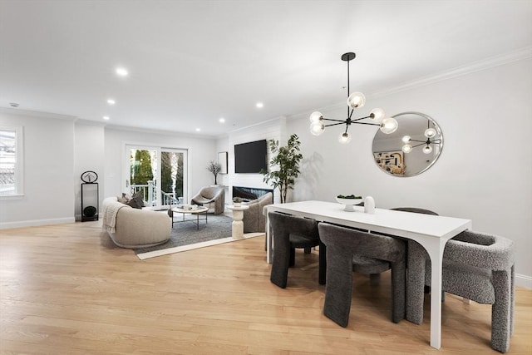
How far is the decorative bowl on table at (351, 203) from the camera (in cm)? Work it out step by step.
Endpoints: (335, 199), (363, 199)
Actual size: about 32.2 cm
Apparent size = 363 - 335 = 28 px
Focal length: about 240 px
Distance = focal length * actual size / apparent size = 240 * 32.2 / 28 = 276.0 cm
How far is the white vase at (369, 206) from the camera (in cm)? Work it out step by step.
Endpoints: (369, 196), (369, 213)
Actual size: about 19.9 cm
Apparent size = 213 - 196 = 17 px
Distance = focal length * actual size / apparent size = 240 * 19.9 / 17 = 280.9 cm
